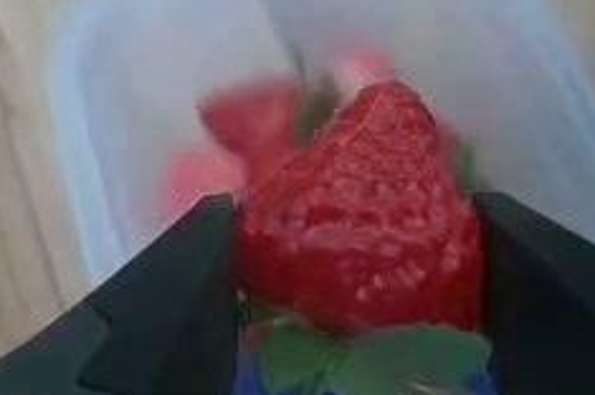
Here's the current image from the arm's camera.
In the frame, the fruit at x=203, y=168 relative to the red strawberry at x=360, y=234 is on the left.
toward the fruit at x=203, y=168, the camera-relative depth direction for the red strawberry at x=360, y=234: farther
